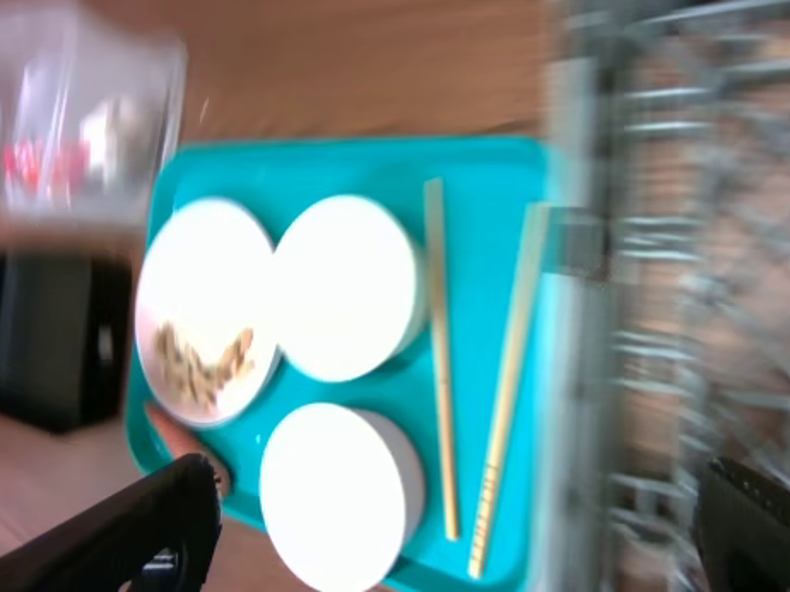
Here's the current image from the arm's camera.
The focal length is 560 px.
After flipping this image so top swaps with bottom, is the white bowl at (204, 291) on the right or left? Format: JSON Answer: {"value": "left"}
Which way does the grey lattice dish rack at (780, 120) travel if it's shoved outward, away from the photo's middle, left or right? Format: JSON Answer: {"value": "right"}
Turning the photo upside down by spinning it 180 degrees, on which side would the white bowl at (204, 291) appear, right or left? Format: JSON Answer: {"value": "right"}
